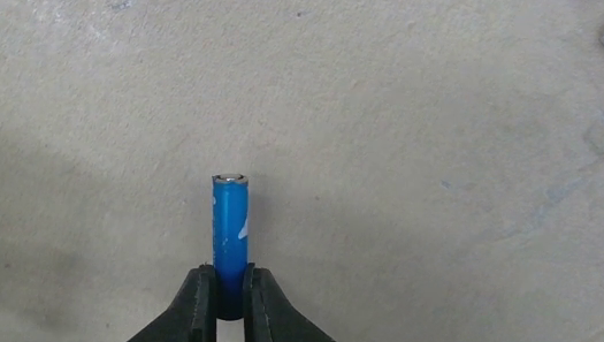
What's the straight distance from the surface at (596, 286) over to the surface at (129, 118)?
16.7 cm.
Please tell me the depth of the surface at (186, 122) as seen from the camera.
15.7 cm.
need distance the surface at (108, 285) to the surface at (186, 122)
6.2 cm.
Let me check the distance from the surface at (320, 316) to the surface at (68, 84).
11.4 cm.
